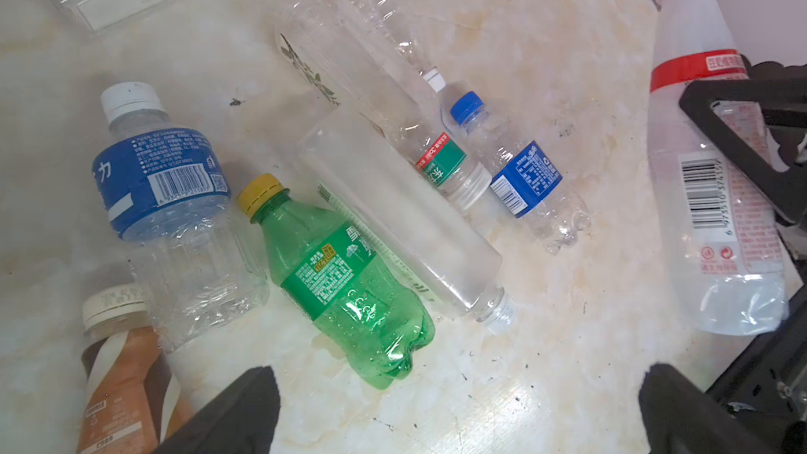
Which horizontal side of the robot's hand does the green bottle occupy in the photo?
left
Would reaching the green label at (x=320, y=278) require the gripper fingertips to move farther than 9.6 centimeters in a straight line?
yes
